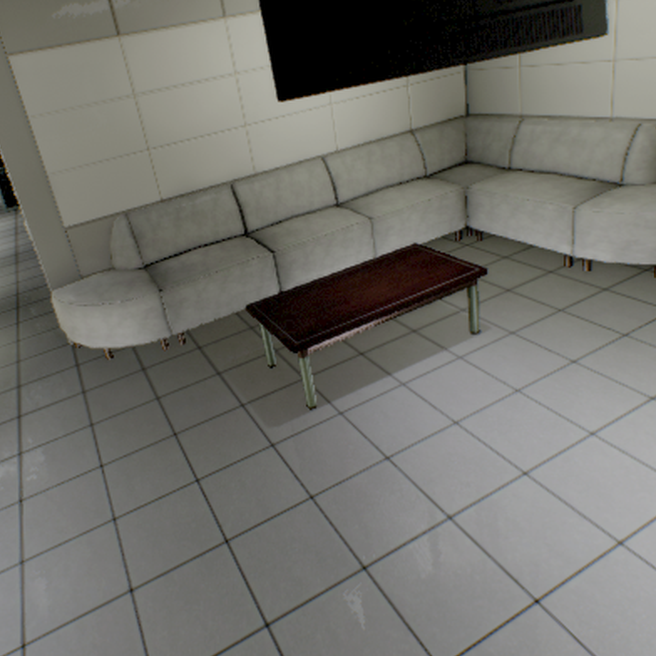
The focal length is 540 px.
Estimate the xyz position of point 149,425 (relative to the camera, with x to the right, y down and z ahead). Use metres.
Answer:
(-1.27, 0.67, 3.74)

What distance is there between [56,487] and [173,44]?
3737 millimetres

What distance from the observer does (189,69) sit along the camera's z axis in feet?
15.0

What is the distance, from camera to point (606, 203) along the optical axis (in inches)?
180

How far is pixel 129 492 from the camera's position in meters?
3.21

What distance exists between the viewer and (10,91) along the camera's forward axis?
390 cm

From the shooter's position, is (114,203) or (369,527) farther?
(114,203)

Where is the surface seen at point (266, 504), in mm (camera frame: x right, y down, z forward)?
(-353, 940, 3040)

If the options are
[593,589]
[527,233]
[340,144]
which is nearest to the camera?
[593,589]

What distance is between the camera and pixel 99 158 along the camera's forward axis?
448cm

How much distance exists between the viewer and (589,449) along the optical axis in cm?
315

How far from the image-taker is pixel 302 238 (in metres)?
4.91

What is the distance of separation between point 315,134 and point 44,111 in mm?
2665

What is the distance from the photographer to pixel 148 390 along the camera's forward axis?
13.5 ft

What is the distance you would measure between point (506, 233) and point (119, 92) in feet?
12.8

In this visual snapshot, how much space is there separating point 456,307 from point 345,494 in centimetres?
217

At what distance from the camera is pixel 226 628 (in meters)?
2.47

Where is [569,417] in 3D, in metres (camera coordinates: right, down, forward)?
(1.36, 0.48, 3.38)

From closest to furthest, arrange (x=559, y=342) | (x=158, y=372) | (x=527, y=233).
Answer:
1. (x=559, y=342)
2. (x=158, y=372)
3. (x=527, y=233)

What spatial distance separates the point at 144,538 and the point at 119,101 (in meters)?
3.56

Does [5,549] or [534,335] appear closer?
[5,549]

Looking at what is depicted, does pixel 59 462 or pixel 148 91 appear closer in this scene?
pixel 59 462

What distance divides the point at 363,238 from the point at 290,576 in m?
3.30
